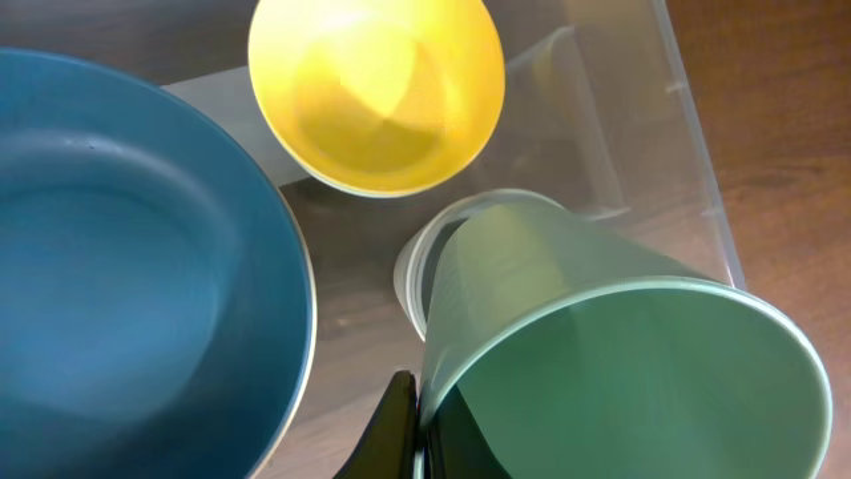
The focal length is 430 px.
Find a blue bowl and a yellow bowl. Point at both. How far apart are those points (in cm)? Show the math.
Blue bowl: at (157, 305), depth ≈ 21.4 cm
Yellow bowl: at (379, 71), depth ≈ 24.6 cm
Difference across the image ≈ 16.8 cm
Depth difference = 24.6 - 21.4 = 3.2 cm
Total distance = √(difference across the image² + depth difference²) = √(16.8² + 3.2²) = 17.1 cm
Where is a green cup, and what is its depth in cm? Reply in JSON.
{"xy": [630, 373], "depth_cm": 13.3}
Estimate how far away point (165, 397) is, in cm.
21.2
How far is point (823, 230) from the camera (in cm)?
37.1
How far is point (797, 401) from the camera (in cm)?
9.4
